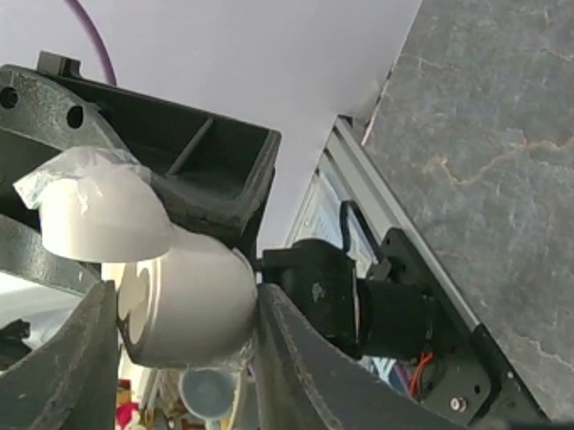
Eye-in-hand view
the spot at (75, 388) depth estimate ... 8.6 cm
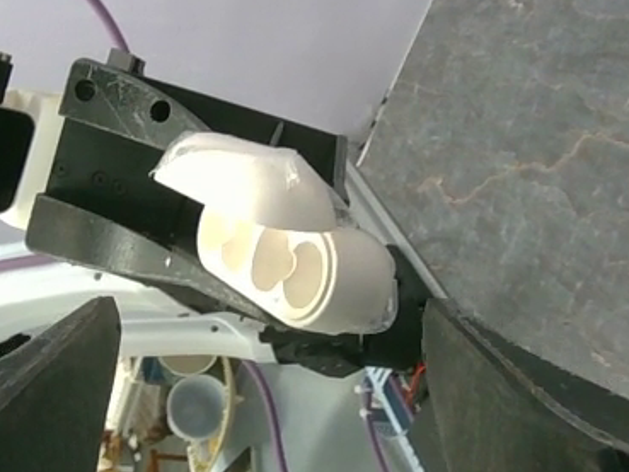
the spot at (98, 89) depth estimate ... 22.5 cm
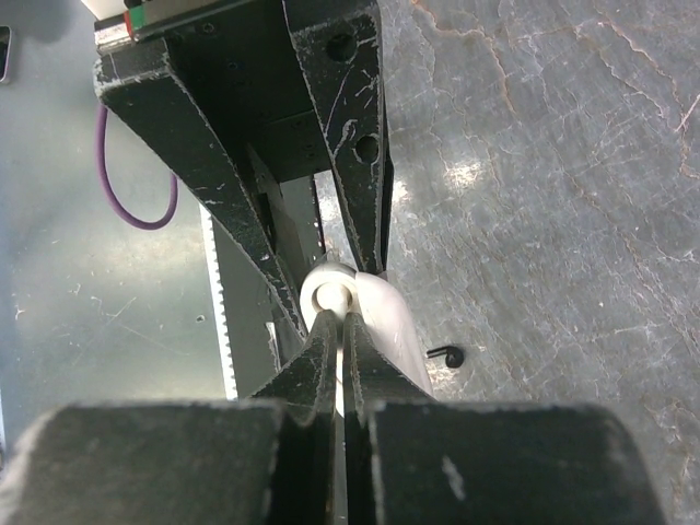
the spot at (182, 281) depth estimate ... 45.3 cm
